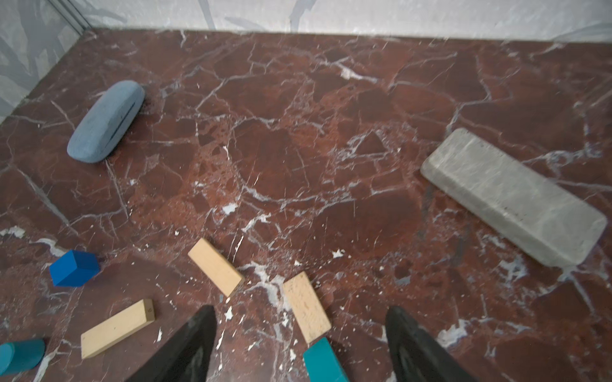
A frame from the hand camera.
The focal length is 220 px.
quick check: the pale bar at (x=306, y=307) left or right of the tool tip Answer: right
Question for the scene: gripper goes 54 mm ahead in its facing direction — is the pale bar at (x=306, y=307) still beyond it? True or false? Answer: True
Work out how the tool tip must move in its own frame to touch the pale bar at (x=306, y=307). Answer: 11 mm to the right, 118 mm down, 92 mm forward
